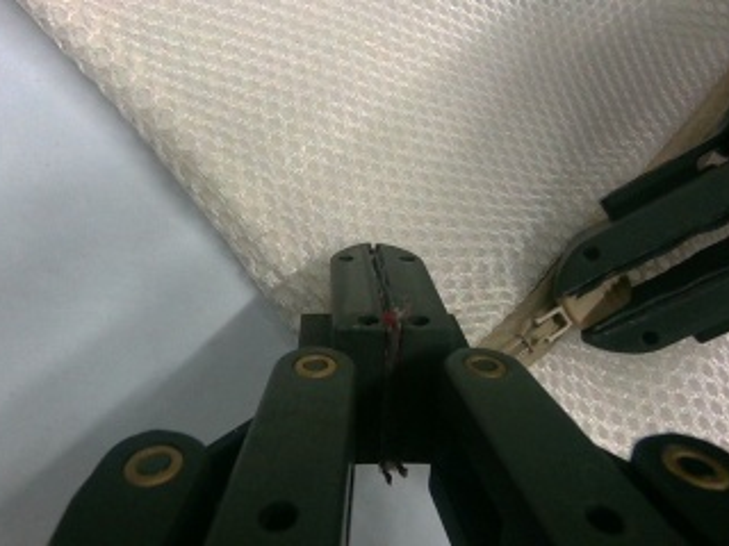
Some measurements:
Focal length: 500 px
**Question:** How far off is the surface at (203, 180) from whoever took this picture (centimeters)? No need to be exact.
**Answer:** Close to 11 cm.

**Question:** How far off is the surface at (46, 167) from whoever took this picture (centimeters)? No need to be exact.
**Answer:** Close to 10 cm.

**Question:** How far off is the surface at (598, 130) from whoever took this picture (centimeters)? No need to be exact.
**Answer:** Close to 15 cm.

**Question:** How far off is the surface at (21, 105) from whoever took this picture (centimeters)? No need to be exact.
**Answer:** Close to 10 cm.

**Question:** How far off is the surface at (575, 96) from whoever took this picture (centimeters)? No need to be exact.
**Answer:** Close to 15 cm.

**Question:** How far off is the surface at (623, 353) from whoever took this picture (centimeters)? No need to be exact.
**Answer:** Close to 13 cm.

